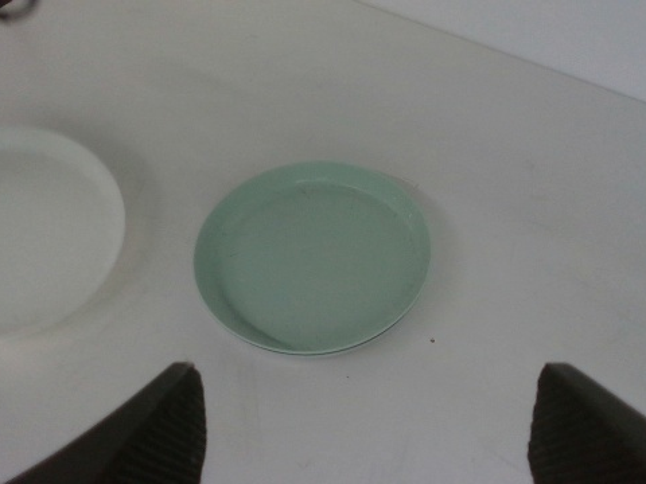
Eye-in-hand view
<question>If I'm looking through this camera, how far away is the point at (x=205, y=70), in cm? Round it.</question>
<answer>64</answer>
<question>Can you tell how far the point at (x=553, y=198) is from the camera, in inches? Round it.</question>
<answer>21</answer>
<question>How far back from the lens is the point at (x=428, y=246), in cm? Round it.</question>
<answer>48</answer>
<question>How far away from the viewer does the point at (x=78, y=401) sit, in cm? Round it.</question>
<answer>44</answer>
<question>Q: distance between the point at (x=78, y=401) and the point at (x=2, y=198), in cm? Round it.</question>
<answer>22</answer>
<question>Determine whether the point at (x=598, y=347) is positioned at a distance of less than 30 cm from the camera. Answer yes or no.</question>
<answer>No</answer>
